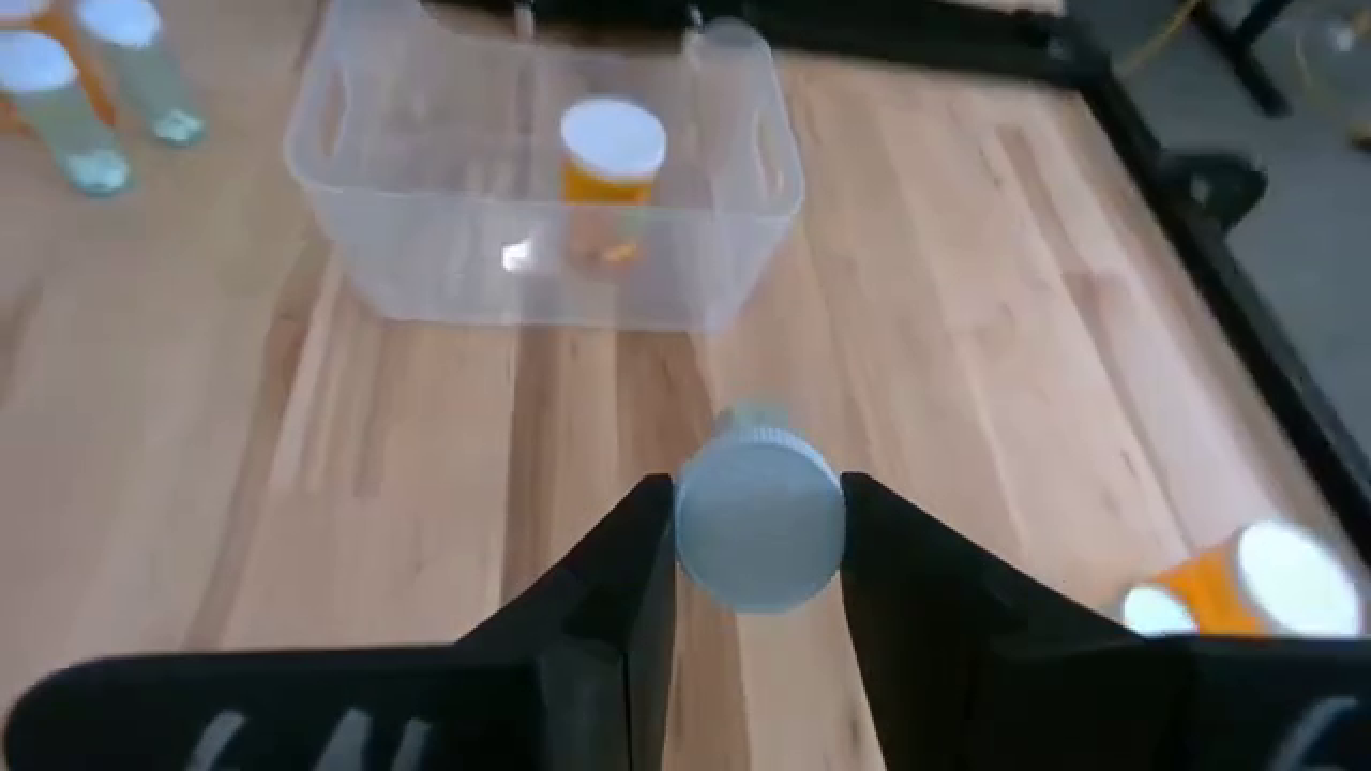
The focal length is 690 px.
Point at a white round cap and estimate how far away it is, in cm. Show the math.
Position in the image: (759, 491)
Edge pixels: (760, 429), (760, 611)
Size in the image = 611 - 429 = 182 px
True size ≈ 2.6 cm
Depth = focal length × true size / size in the image = 690 × 2.6 / 182 = 9.9 cm
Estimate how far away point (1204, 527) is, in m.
0.327
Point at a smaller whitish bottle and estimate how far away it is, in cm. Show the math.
Position in the image: (39, 78)
Edge pixels: (31, 128), (86, 96)
Size in the image = √((86 - 31)² + (128 - 96)²) = 64 px
True size ≈ 2.5 cm
Depth = focal length × true size / size in the image = 690 × 2.5 / 64 = 27.0 cm
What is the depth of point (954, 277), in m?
0.386
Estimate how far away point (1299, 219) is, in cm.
210.8
